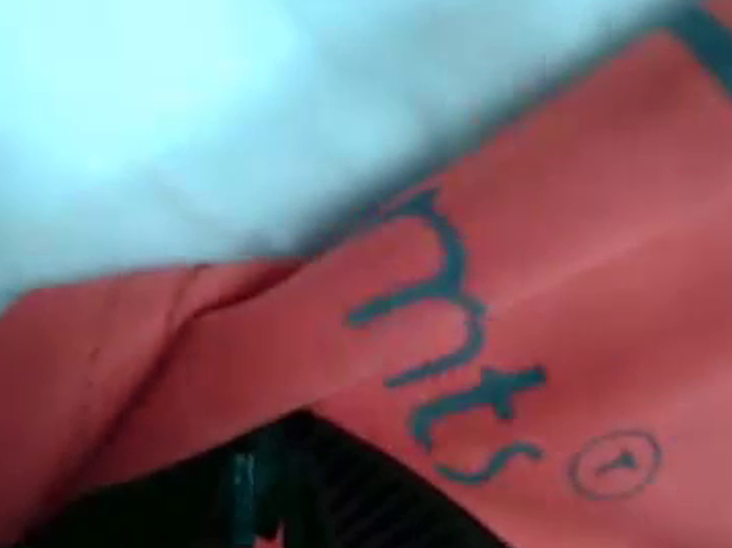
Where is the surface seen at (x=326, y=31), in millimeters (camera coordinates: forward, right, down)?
(103, -4, -27)

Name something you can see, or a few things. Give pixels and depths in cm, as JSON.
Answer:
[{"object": "red shirt", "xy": [645, 311], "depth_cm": 13.3}]

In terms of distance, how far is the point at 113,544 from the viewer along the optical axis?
3.88 inches

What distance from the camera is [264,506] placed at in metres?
0.12

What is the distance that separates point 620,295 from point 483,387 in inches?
0.90

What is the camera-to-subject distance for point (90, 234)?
111 mm

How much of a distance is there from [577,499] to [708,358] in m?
0.03

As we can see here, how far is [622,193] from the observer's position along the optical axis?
0.11m

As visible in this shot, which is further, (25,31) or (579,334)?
(579,334)

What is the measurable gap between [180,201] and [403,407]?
0.151ft

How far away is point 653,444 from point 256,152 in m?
0.08

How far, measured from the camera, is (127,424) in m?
0.11

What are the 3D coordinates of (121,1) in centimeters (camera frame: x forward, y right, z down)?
(9.6, -2.6, -2.9)

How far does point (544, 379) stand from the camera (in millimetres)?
135

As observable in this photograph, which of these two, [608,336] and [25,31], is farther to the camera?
[608,336]

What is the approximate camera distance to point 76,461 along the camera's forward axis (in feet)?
0.37

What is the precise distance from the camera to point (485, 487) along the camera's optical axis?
0.14 meters
